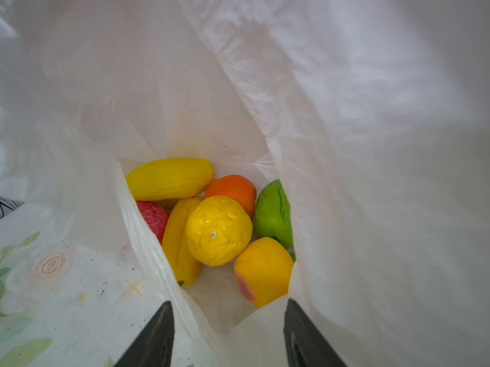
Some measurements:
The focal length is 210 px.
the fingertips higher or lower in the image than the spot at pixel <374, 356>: Higher.
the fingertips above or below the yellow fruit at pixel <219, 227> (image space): Below.
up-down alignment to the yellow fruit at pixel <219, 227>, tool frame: Down 3 centimetres.
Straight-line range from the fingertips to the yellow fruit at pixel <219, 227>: 11 centimetres.
